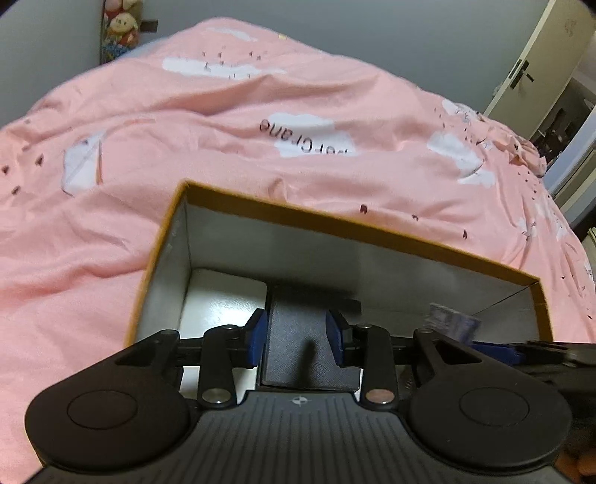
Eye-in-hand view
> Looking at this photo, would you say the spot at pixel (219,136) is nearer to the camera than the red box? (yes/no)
The camera can't see the red box from here.
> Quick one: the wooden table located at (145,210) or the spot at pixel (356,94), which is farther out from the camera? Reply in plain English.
The camera can't see the wooden table from here.
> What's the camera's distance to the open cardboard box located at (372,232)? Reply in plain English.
Somewhere near 14 centimeters.
